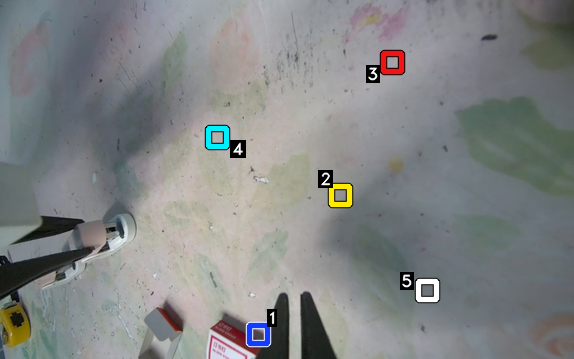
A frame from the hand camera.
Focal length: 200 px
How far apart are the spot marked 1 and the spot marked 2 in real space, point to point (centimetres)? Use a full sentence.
The real-world distance between the spot marked 1 and the spot marked 2 is approximately 11.2 cm.

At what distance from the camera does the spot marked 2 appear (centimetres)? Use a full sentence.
As far as I can tell, the spot marked 2 is 11.6 cm from the camera.

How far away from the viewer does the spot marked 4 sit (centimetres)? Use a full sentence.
Relative to the camera, the spot marked 4 sits at a depth of 15.2 cm.

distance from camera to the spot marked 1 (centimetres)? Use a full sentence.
Relative to the camera, the spot marked 1 sits at a depth of 14.6 cm.

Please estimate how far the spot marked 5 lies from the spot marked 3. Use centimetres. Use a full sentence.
In the real scene, the spot marked 5 and the spot marked 3 are separated by 10.8 cm, point to point.

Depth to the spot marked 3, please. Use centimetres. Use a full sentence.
The distance between the camera and the spot marked 3 comes out to 10.2 cm.

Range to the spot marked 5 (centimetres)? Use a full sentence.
Seen from the camera, the spot marked 5 lies at a depth of 10.1 cm.

